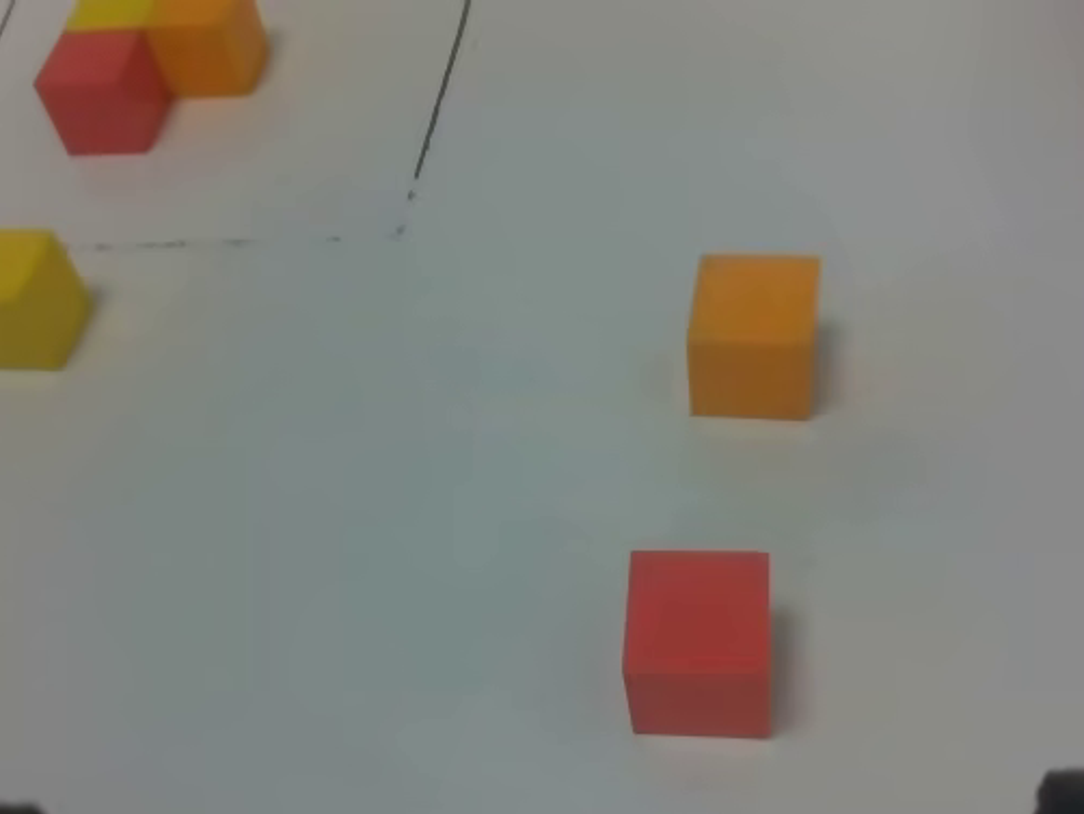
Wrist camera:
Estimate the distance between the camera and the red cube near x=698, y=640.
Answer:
Roughly 14.4 in from the viewpoint.
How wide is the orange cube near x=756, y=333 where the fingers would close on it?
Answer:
I'd put it at 1.6 in.
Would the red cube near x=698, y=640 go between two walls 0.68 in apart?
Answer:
No
